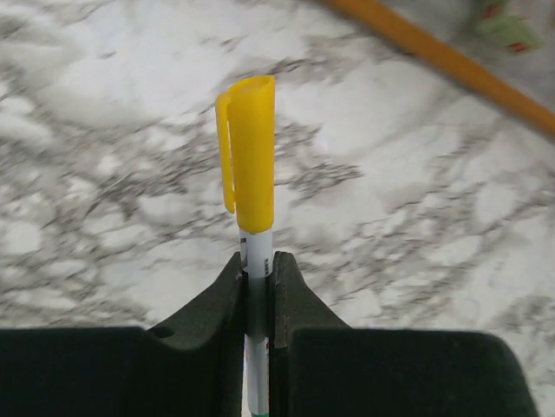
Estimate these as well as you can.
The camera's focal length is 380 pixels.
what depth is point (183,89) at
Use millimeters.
The distance from the camera to point (183,89) is 268 mm.
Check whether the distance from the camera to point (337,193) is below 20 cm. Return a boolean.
false
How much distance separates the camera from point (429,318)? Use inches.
Measured from the camera, point (429,318) is 14.3 in away.
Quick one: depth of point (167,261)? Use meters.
Point (167,261) lies at roughly 0.268 m from the camera.
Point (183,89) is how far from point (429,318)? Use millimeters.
The distance from point (429,318) to point (183,89) is 305 mm.
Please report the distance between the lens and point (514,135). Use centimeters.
Point (514,135) appears at a camera distance of 40.2 cm.
